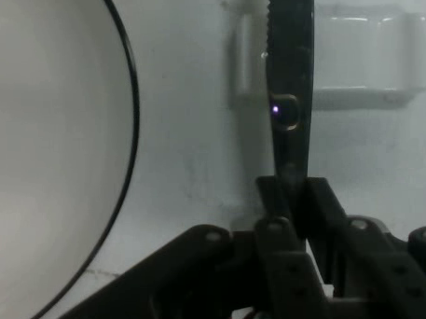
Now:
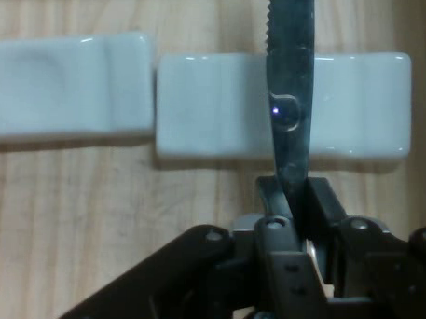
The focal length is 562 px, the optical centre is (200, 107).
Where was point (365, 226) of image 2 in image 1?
on the gripper
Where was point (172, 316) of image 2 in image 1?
on the gripper
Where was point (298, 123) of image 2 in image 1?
moved
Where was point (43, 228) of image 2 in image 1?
out of view
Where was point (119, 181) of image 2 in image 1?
out of view
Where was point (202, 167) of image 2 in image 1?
out of view
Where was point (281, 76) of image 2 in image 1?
moved
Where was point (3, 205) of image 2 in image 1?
out of view
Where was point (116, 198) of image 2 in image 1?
out of view
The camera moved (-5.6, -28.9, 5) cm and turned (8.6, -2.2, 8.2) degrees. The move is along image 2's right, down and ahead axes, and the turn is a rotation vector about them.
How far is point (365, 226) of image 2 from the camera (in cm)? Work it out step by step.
Match in image 1: it moves with the camera, so can't triangulate
Depth ≈ 13.8 cm
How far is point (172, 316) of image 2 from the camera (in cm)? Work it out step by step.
Match in image 1: it moves with the camera, so can't triangulate
Depth ≈ 11.5 cm
